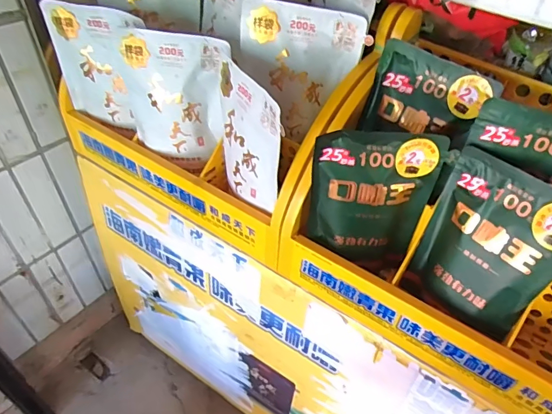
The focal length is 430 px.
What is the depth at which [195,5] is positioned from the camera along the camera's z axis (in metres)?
0.788

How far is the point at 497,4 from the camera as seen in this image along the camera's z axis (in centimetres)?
31.9

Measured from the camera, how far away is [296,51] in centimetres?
62.6

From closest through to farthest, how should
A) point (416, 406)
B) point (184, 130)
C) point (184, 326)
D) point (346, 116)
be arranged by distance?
1. point (346, 116)
2. point (416, 406)
3. point (184, 130)
4. point (184, 326)

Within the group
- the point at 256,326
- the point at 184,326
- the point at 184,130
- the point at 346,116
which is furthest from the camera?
the point at 184,326

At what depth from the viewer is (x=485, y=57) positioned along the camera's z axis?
66.2 cm

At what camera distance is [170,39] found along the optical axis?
65.6 centimetres

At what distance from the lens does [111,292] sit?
135.7 cm

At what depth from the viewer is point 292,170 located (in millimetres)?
597

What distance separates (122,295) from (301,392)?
0.625 meters

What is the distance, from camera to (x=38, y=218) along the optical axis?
1.071 m

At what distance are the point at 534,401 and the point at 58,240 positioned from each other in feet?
3.567

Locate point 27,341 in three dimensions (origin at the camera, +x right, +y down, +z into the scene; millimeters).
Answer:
(-666, 362, 1204)

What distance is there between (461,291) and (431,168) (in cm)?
16.2

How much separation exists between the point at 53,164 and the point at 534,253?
1009 mm

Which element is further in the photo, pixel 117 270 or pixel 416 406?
pixel 117 270

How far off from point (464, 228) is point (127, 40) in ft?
1.833

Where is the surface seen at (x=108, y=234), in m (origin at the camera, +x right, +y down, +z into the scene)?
(-0.398, 0.066, 1.056)

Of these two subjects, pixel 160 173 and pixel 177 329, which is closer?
pixel 160 173

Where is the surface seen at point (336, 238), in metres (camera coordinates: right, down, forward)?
(0.085, 0.044, 0.591)

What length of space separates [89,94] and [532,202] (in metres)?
0.753

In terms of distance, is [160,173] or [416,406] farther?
[160,173]

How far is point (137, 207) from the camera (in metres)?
0.888
